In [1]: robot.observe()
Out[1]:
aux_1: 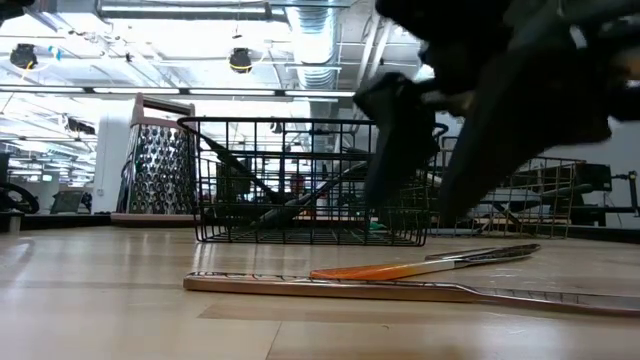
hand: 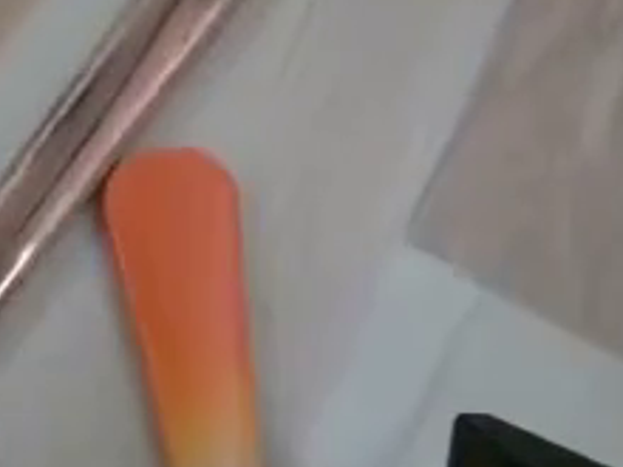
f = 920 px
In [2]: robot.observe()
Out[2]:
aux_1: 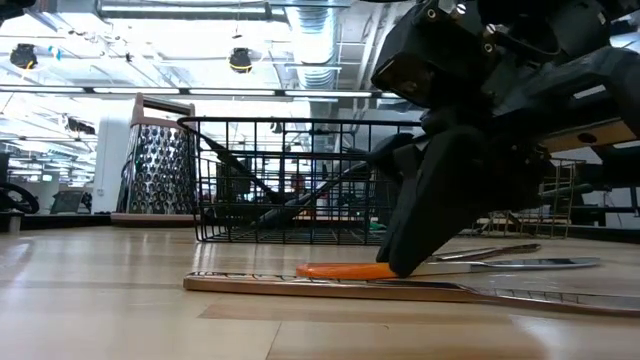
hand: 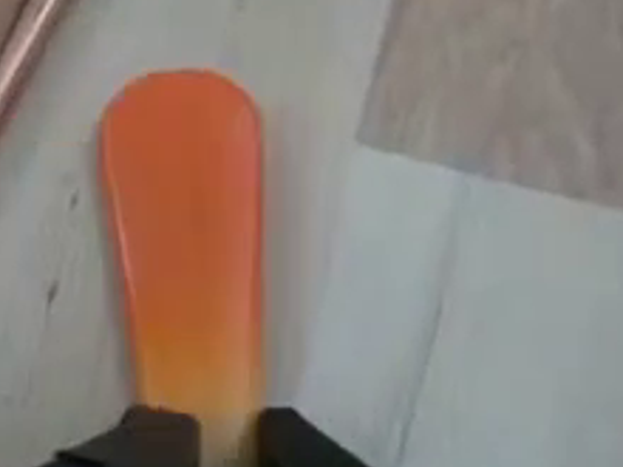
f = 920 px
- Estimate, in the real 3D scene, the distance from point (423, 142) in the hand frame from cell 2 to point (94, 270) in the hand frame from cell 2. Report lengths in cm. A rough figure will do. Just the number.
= 4
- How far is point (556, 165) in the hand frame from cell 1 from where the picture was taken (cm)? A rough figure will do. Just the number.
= 17
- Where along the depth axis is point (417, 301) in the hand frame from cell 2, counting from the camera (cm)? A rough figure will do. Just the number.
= 10
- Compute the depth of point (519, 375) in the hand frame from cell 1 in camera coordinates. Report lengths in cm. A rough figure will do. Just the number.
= 16
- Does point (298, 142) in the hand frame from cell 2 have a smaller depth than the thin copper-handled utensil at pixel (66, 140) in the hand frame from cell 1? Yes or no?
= yes
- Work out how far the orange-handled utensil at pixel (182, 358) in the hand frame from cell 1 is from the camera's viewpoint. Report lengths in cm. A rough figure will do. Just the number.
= 14
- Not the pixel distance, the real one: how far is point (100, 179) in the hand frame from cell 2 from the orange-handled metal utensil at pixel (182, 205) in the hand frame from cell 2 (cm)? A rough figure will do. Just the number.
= 1
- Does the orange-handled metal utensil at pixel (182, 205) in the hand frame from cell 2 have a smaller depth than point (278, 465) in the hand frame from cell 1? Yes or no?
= yes
